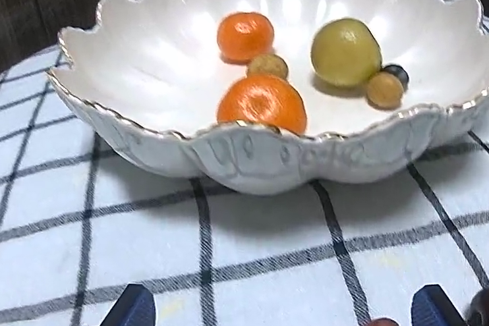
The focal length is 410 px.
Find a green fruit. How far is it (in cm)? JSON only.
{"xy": [344, 54], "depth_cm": 24.4}
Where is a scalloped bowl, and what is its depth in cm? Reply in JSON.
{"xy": [146, 78], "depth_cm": 27.8}
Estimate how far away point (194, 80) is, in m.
0.291
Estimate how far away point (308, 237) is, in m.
0.189
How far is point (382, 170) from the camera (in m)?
0.173
